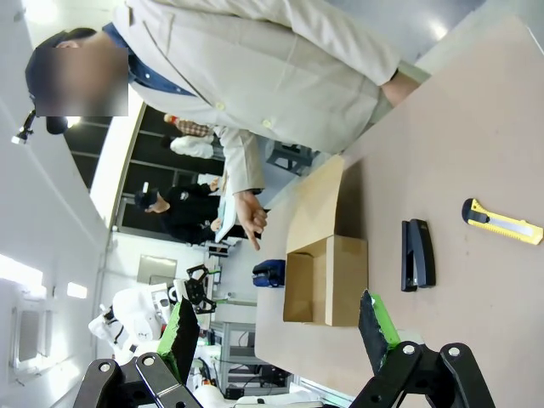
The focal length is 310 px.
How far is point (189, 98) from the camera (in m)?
0.705
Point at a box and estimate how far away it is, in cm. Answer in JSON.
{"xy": [318, 258], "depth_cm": 83.1}
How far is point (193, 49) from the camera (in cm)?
56.8
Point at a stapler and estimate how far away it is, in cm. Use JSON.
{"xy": [418, 257], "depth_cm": 46.0}
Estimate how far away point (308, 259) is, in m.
0.842
